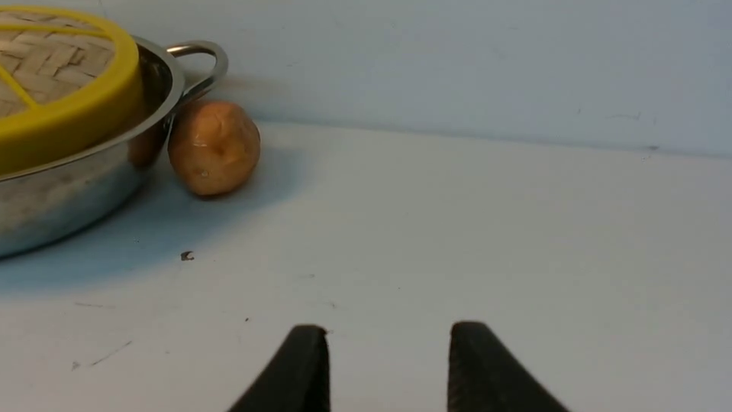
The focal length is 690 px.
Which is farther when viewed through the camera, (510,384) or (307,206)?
(307,206)

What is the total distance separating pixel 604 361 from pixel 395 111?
0.989 feet

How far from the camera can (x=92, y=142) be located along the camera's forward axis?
1.369 ft

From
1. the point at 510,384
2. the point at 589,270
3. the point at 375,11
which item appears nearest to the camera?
the point at 510,384

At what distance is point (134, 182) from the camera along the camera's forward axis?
46.4 centimetres

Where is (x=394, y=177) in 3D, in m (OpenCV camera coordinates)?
(0.022, -0.022, 0.533)

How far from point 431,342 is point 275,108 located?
0.31 meters

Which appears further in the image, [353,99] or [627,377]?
[353,99]

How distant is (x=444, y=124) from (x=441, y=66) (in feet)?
0.17

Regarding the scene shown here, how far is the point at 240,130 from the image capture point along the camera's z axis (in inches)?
18.89

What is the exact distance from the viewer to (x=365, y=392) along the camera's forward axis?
13.53 inches

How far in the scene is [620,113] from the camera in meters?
0.57

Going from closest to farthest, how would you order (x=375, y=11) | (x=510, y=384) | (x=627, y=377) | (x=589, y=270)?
1. (x=510, y=384)
2. (x=627, y=377)
3. (x=589, y=270)
4. (x=375, y=11)

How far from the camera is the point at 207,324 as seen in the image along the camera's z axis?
1.252ft

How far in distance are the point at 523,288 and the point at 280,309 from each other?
0.15 meters

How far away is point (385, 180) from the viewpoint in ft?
1.74

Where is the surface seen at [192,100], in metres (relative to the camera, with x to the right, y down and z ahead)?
(-0.125, -0.076, 0.499)

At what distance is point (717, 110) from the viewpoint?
1.847ft

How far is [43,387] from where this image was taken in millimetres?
340

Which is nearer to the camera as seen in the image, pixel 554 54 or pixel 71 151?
pixel 71 151

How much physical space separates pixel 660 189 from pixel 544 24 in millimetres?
156

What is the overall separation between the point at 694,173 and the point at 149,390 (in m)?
0.44

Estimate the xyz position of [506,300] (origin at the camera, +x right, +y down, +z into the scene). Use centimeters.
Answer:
(8.3, 5.6, 40.9)
